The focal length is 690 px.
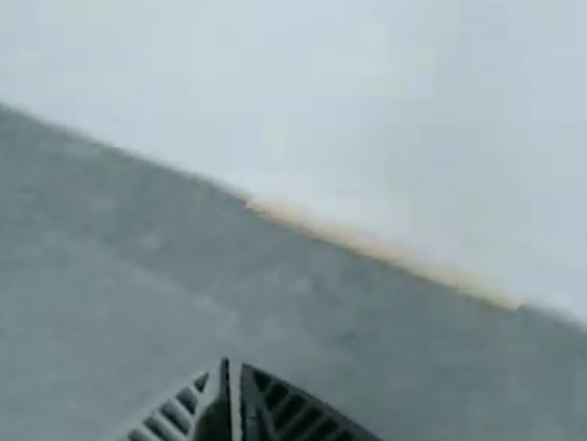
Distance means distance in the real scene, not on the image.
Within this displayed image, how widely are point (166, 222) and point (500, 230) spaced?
8.06 inches

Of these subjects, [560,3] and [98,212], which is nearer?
[560,3]

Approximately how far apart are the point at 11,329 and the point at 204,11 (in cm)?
19.3

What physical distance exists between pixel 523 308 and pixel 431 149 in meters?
0.141

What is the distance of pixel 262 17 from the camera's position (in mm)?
360

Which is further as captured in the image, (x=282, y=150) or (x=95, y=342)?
(x=282, y=150)

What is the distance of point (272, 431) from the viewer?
0.107m

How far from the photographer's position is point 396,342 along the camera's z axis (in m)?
0.418

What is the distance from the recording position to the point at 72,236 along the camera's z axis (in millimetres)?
398

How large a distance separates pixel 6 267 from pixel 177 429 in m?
0.304

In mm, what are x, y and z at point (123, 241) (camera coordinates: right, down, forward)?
(-100, 12, 407)

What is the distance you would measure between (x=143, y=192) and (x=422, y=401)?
0.212 m

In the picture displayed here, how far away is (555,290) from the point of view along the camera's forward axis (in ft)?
1.485

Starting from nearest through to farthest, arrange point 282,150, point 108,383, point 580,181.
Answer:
point 108,383, point 580,181, point 282,150

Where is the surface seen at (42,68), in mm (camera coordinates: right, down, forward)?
(-149, -90, 419)

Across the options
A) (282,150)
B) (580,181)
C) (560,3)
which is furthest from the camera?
(282,150)

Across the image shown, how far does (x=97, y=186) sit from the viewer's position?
42.4 centimetres

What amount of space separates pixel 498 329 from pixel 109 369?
246 millimetres

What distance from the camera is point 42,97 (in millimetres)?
436

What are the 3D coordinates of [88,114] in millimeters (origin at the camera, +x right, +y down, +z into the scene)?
(-128, -66, 436)

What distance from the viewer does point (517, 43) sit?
0.336 meters

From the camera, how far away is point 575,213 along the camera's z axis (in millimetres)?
404

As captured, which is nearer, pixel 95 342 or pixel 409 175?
pixel 95 342
